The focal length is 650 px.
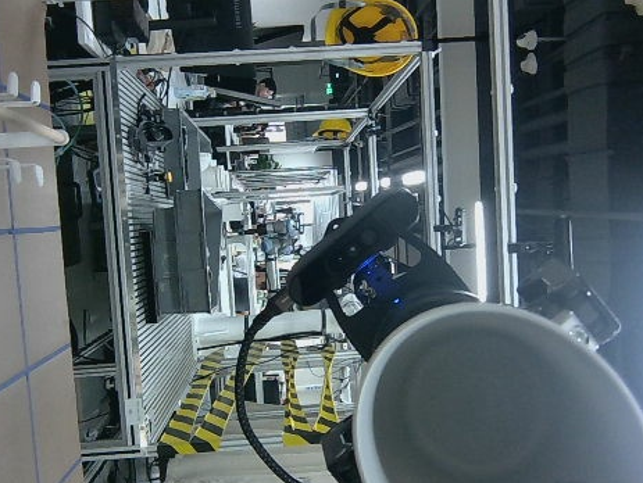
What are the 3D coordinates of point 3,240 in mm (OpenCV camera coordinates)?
(-497, -1, 1005)

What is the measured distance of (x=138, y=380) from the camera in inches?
70.82

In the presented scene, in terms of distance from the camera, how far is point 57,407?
3.809 feet

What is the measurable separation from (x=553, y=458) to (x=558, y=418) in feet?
0.044

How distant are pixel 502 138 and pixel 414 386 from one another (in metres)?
1.212

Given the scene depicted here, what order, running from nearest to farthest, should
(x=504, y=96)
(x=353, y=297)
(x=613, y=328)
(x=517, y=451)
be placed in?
(x=517, y=451) < (x=613, y=328) < (x=353, y=297) < (x=504, y=96)

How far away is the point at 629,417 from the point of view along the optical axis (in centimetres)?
19.3

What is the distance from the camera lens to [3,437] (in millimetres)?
935

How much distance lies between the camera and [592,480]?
0.657 ft

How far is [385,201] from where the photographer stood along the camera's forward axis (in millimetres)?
354

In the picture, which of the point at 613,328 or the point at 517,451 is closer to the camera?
the point at 517,451

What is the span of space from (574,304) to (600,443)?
7.3cm

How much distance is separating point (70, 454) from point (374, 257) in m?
1.038

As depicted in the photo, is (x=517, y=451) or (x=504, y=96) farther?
(x=504, y=96)

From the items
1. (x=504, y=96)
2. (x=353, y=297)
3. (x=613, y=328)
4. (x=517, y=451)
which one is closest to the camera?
(x=517, y=451)

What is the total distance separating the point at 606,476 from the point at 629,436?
0.015 metres

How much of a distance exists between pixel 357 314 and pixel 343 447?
0.297 ft

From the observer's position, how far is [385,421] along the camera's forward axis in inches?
8.88

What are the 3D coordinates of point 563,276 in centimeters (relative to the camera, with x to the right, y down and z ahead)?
(10.5, 1.5, 28.3)

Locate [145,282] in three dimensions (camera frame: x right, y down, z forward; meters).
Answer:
(-0.532, 0.124, 1.948)

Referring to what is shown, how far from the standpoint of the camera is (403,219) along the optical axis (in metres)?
0.357

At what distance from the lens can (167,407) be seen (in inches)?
84.68

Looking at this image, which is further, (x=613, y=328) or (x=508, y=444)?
(x=613, y=328)
